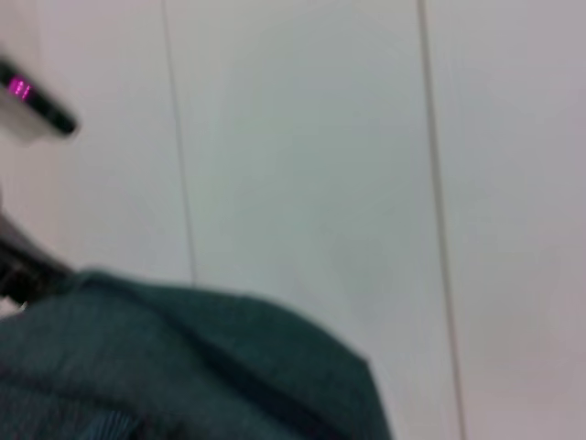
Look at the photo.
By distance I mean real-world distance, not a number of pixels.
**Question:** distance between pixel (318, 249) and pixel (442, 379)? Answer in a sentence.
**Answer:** Taking depth into account, pixel (318, 249) and pixel (442, 379) are 0.159 m apart.

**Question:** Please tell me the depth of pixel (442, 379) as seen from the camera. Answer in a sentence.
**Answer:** The range from the camera to pixel (442, 379) is 0.469 m.

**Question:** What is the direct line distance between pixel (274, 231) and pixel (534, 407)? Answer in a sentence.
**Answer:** Measured in 3D, the distance from pixel (274, 231) to pixel (534, 407) is 0.278 m.

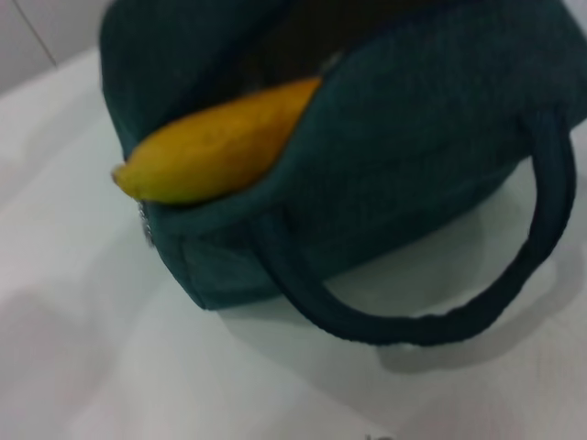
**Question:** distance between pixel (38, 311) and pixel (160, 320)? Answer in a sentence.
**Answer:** Taking depth into account, pixel (38, 311) and pixel (160, 320) are 0.105 m apart.

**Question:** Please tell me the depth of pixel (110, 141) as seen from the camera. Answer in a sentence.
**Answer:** The range from the camera to pixel (110, 141) is 0.542 m.

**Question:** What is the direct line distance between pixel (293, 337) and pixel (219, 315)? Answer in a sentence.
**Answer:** Measured in 3D, the distance from pixel (293, 337) to pixel (219, 315) is 0.054 m.

